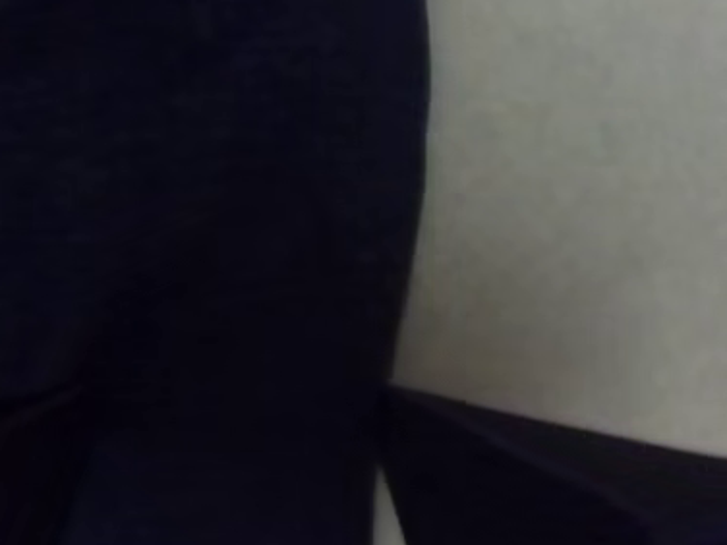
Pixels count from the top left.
which one closer to camera, the spot at pixel 383,203 or the spot at pixel 29,542?
A: the spot at pixel 383,203
B: the spot at pixel 29,542
-> B
which one closer to camera, the spot at pixel 470,486 or the spot at pixel 722,126?
A: the spot at pixel 470,486
B: the spot at pixel 722,126
-> A
which one closer to camera, the spot at pixel 718,439 or the spot at pixel 436,172?
A: the spot at pixel 718,439
B: the spot at pixel 436,172
-> B
If you measured straight from the spot at pixel 718,439 to the spot at pixel 623,163 with a ruler, what would you get? Roughly is fine.
-> 3 inches
